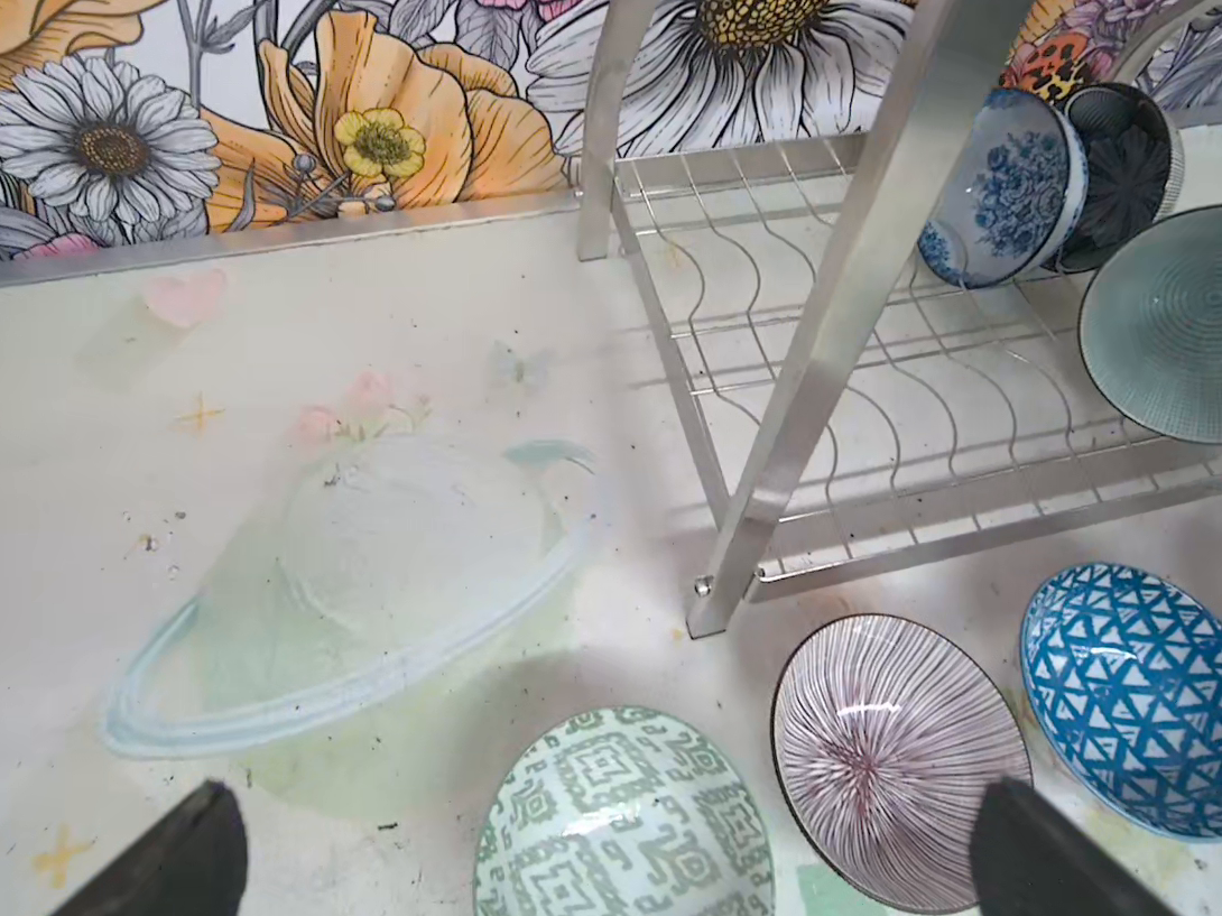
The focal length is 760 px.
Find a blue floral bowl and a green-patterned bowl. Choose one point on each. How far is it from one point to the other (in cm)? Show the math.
Blue floral bowl: at (1153, 709), depth ≈ 38.0 cm
Green-patterned bowl: at (622, 843), depth ≈ 34.5 cm
Gap in the image plane ≈ 27.2 cm
Depth gap = 38.0 - 34.5 = 3.5 cm
Straight-line distance = √(gap in the image plane² + depth gap²) = √(27.2² + 3.5²) = 27.4 cm
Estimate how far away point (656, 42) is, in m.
0.530
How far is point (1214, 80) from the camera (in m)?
0.710
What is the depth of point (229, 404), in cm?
46.3
